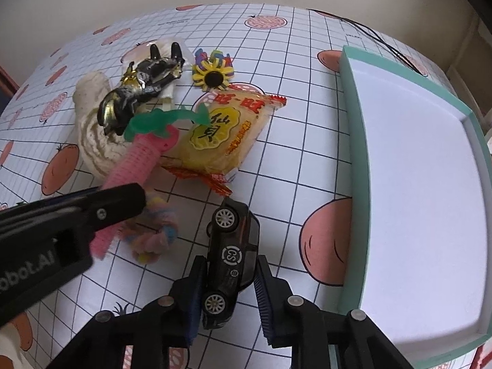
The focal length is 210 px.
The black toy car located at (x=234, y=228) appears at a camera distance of 11cm.
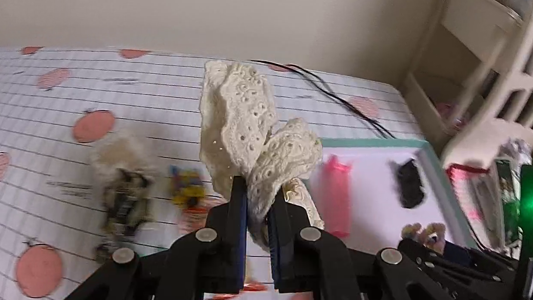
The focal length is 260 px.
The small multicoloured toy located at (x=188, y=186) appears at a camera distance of 25cm.
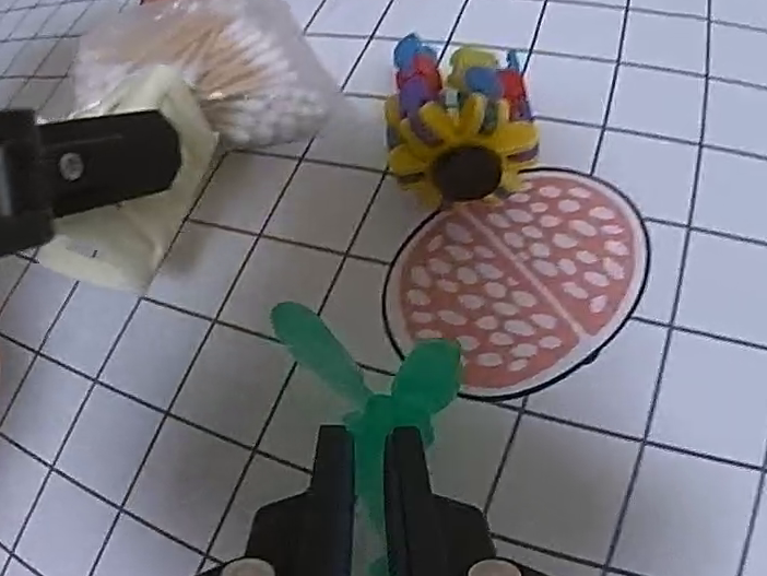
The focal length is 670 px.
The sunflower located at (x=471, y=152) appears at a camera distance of 16cm.
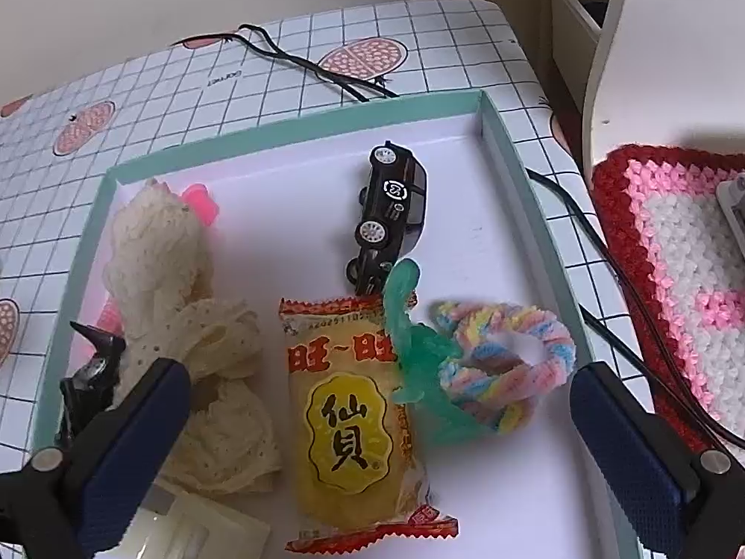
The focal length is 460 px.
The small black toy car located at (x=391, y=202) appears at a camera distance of 19cm.
